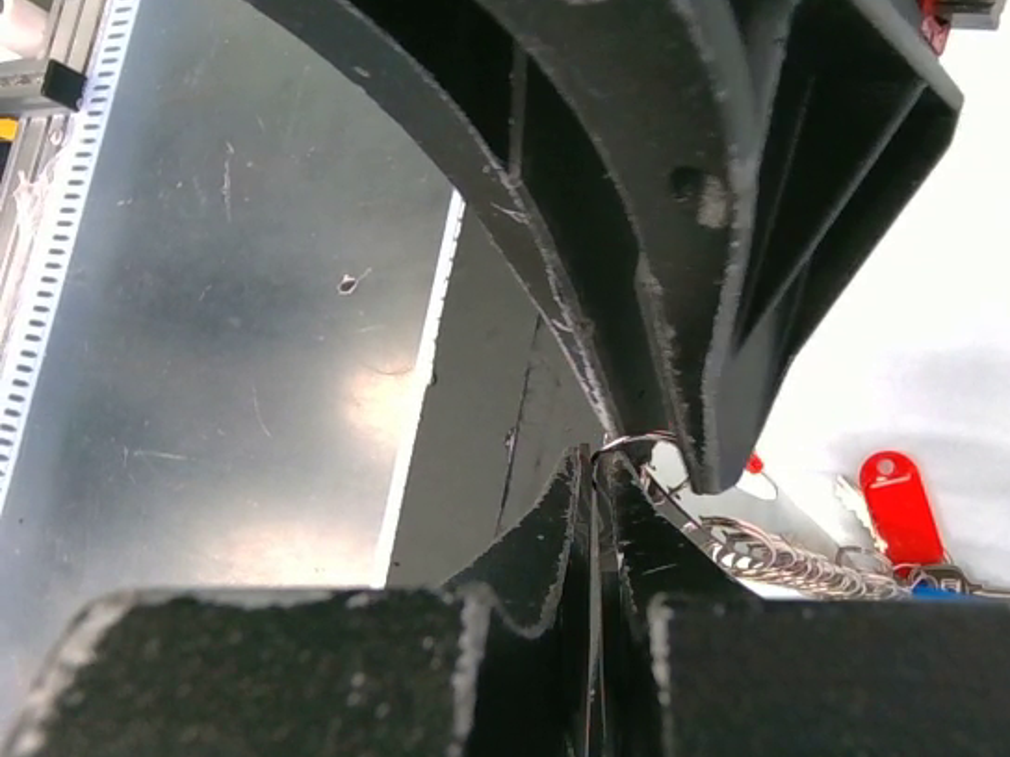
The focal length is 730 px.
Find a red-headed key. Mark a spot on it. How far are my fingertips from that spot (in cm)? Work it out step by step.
Where the fingertips would meet: pixel (596, 463), depth ≈ 14.9 cm
Red-headed key: pixel (888, 477), depth ≈ 28.4 cm
Forward = object depth − fingertip depth = 28.4 − 14.9 = 13.5 cm
Right of the fingertips ≈ 11.3 cm
Down from the fingertips ≈ 2.1 cm
Distance = √(forward² + right² + down²) = √(13.5² + 11.3² + 2.1²) = 17.7 cm
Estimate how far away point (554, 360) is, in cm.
35.0
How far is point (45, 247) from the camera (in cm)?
54.6
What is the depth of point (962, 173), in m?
0.295
